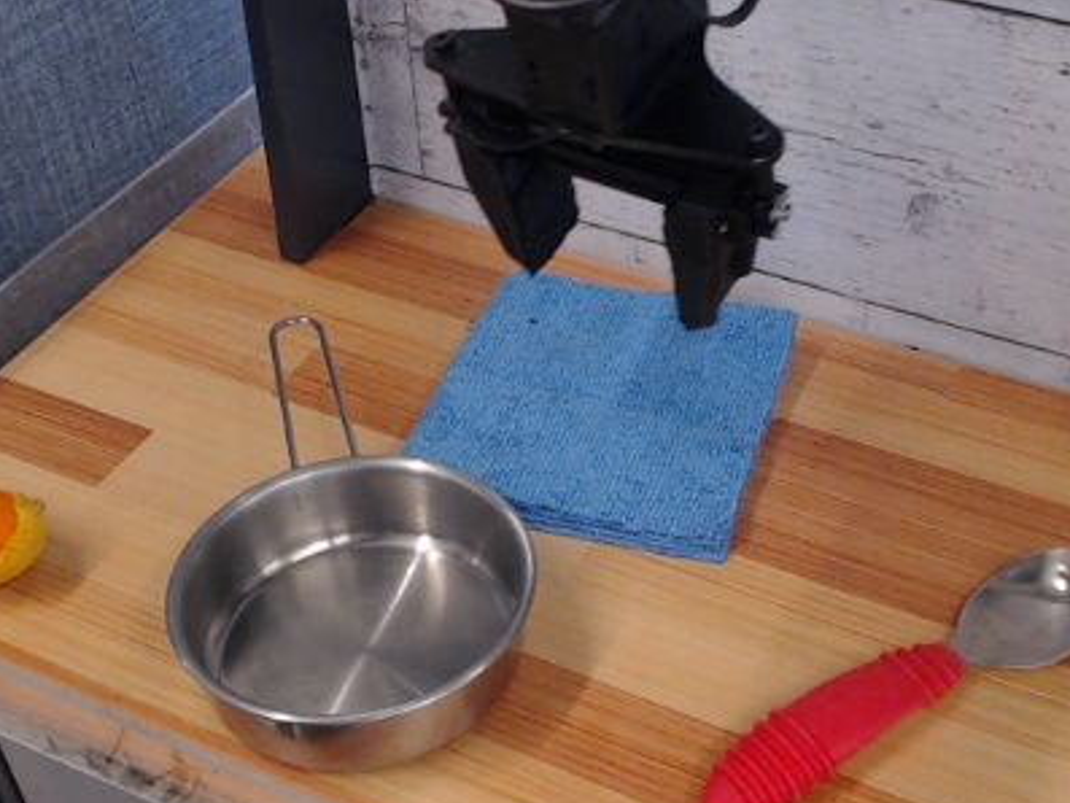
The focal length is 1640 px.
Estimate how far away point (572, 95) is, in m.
0.39
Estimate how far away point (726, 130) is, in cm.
39.3
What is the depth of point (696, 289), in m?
0.43
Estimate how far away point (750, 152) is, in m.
0.39
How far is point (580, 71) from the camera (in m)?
0.38
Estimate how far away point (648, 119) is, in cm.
39.9
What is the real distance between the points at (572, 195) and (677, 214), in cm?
7.3
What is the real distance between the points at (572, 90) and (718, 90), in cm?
3.7
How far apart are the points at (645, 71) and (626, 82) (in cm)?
0.9
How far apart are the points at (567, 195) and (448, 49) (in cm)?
6.0
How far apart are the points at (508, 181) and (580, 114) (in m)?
0.04
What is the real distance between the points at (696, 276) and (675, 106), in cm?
4.4
